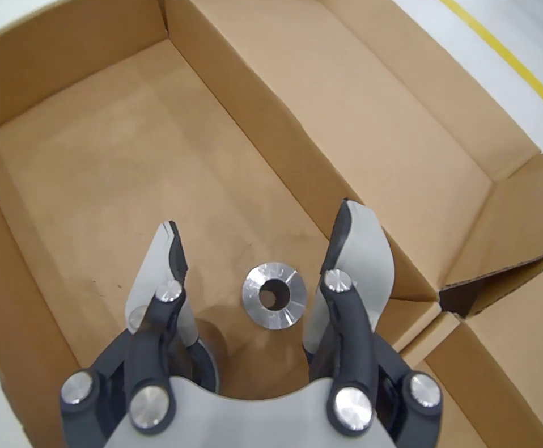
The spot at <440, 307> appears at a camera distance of 15cm.
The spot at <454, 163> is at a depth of 25cm.
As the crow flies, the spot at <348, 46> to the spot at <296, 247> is 22cm.
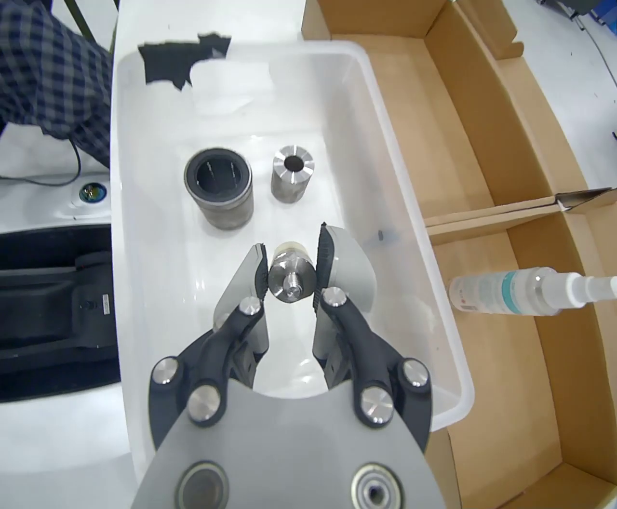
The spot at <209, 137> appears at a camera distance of 25cm.
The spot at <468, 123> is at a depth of 30cm.
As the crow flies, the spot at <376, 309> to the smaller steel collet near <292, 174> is 15cm.
